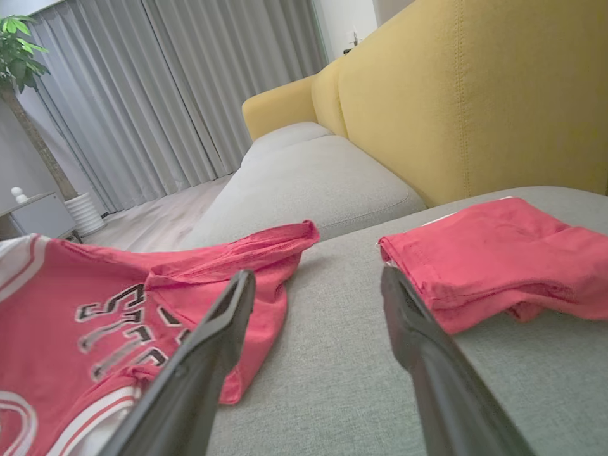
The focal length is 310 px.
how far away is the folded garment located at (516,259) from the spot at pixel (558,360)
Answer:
About 2.7 in apart.
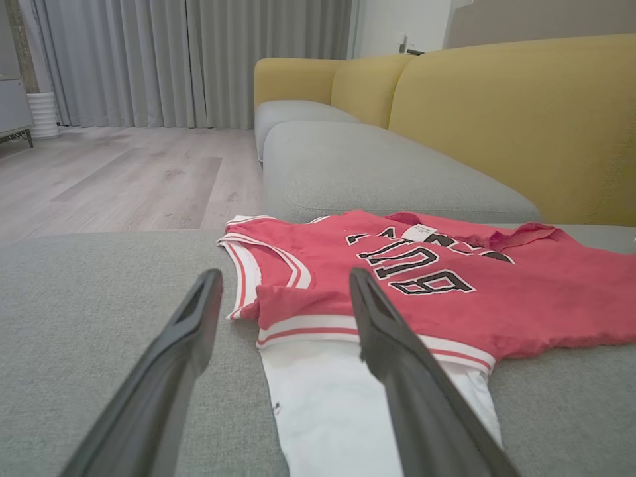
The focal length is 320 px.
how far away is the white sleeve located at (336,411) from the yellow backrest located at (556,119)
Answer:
About 33.7 in apart.
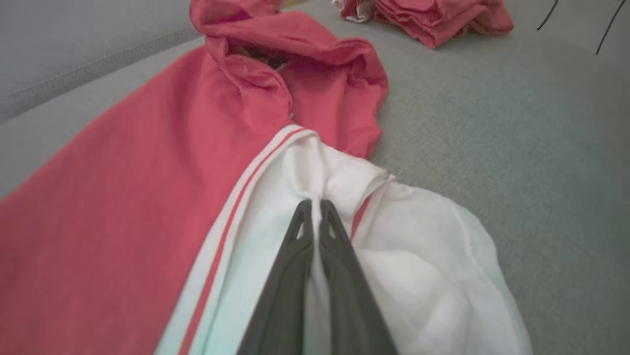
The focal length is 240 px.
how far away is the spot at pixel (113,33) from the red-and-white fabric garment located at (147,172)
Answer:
About 16.1 in apart.
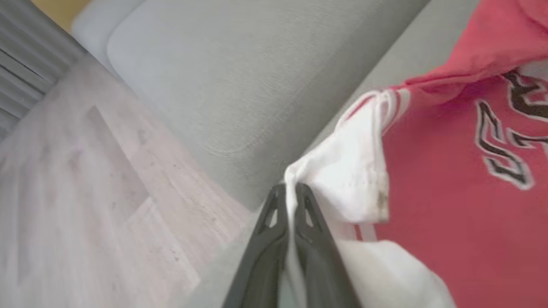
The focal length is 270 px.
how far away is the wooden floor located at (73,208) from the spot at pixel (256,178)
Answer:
About 47.8 in apart.
